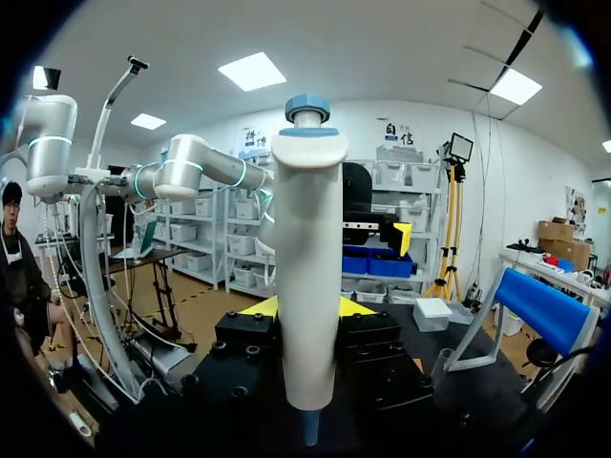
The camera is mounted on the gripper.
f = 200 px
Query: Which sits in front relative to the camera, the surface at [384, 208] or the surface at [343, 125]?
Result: surface at [384, 208]
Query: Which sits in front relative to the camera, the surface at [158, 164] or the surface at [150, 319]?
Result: surface at [158, 164]
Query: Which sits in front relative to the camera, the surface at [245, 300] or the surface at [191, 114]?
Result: surface at [245, 300]
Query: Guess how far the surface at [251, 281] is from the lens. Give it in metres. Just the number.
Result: 2.30
